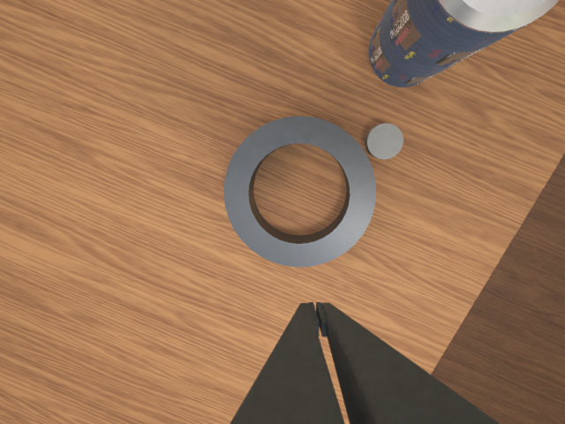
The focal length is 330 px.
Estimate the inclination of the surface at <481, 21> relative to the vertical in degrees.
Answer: About 45 deg.
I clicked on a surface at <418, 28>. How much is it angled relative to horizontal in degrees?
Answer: About 90 deg.
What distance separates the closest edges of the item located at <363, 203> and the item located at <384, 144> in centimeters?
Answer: About 0.5 centimeters.
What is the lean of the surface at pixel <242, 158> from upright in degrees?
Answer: About 90 deg.
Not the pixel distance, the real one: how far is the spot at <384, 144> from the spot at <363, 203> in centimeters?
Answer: About 4.7 centimeters.
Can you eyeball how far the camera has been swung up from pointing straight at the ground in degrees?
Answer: About 12 deg.
